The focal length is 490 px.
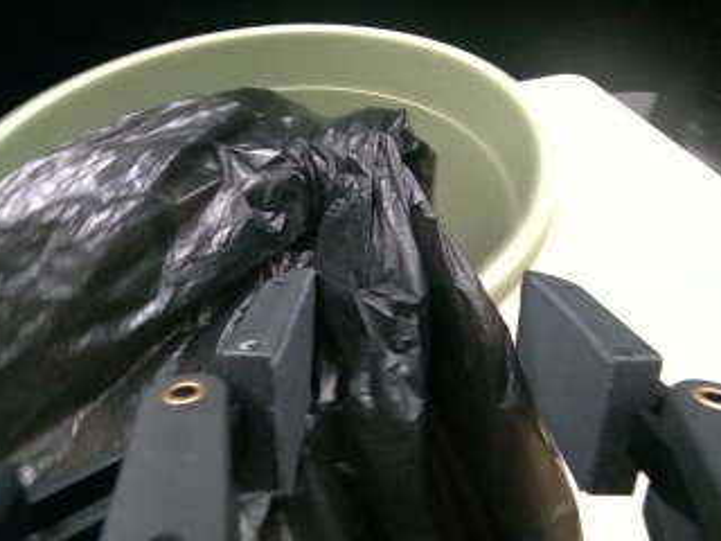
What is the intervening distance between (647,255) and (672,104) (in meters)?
1.311

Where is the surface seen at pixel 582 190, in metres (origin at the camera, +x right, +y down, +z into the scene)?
(0.210, -0.076, 0.459)

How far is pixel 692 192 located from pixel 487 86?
345mm

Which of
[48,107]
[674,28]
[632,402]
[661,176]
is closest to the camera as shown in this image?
[632,402]

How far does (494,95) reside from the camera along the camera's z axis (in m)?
0.212

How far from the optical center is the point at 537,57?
4.387 feet

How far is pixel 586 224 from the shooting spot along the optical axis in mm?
426

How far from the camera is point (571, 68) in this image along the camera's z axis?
1389 millimetres

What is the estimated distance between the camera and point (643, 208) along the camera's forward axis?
437 millimetres

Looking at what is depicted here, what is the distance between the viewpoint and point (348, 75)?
10.30 inches

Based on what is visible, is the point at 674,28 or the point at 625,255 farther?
the point at 674,28

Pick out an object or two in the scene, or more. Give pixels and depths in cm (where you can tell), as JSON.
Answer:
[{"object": "bag", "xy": [118, 246]}, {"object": "bin", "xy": [230, 52], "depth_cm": 25.6}]

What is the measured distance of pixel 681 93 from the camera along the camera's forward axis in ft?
4.538

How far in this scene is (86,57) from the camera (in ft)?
3.470

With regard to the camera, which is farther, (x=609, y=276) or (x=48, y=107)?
(x=609, y=276)

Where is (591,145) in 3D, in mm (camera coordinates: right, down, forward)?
(244, -132, 511)

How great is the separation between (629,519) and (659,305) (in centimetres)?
16.7

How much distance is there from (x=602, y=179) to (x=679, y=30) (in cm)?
123.2
